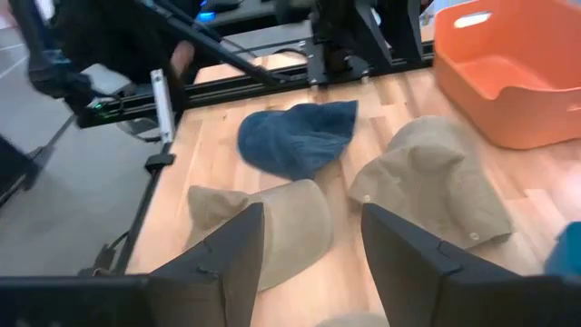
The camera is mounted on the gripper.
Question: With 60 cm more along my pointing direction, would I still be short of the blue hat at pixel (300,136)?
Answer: No

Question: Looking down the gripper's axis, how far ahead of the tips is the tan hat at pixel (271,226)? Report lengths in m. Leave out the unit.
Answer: 0.235

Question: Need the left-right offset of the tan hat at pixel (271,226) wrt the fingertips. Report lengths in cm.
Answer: 3.3 left

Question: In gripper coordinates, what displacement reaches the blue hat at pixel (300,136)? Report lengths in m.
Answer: 0.007 right; 0.068 down; 0.365 forward

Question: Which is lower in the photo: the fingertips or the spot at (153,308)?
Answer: The spot at (153,308)

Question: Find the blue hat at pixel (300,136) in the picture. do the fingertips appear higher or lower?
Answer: Lower

